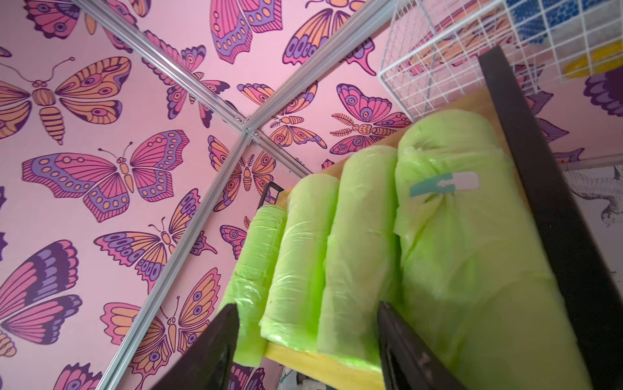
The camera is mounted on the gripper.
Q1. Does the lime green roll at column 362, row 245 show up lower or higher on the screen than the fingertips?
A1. higher

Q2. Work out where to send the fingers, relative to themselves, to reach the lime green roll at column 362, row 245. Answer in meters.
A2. 0.028 m right; 0.014 m up; 0.027 m forward

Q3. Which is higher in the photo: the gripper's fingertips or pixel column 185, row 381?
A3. the gripper's fingertips

